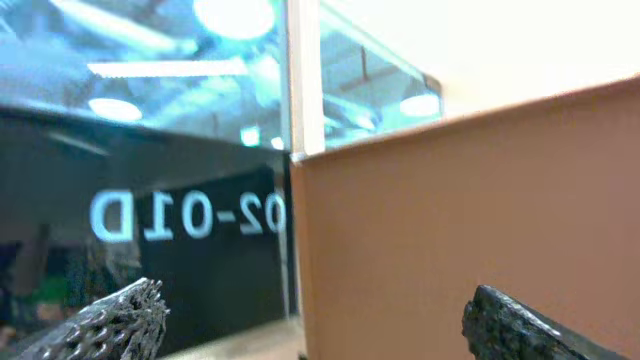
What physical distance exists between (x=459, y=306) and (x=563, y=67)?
1.772 m

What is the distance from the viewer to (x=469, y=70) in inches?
79.23

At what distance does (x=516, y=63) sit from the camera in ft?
6.015

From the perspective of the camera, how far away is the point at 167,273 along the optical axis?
622 mm

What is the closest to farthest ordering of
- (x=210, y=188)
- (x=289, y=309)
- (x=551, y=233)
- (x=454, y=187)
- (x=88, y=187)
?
(x=551, y=233) → (x=454, y=187) → (x=88, y=187) → (x=210, y=188) → (x=289, y=309)

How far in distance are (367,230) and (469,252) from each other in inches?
7.68

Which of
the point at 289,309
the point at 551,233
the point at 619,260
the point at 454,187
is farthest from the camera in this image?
the point at 289,309

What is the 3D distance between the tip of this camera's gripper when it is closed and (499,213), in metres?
0.445

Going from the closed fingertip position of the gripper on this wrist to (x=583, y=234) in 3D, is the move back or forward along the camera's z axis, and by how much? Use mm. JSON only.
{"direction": "forward", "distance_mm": 298}

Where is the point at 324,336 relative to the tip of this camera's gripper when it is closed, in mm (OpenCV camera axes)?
(17, 319, 631)

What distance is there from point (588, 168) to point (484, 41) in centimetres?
190.0

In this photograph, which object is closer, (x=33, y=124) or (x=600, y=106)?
(x=600, y=106)

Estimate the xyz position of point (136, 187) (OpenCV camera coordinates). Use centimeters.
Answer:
(-33.6, 1.6, 60.0)

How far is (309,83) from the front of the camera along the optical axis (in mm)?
884

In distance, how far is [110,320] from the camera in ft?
0.238

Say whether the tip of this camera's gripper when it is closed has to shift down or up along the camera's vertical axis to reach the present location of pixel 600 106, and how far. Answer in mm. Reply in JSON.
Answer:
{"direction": "up", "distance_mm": 121}

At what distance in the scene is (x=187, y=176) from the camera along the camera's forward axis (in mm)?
669

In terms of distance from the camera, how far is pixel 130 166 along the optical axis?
0.597m

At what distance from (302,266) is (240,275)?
0.147 m

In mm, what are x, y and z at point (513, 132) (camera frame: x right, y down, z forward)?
(272, -64, 446)

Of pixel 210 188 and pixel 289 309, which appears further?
pixel 289 309

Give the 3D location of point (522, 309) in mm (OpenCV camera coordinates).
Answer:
(47, 30, 74)

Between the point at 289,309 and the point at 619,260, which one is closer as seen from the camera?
the point at 619,260

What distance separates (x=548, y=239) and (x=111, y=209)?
680 millimetres

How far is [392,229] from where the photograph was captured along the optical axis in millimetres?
586

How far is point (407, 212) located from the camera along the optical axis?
0.564 metres

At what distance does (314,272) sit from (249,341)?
208 millimetres
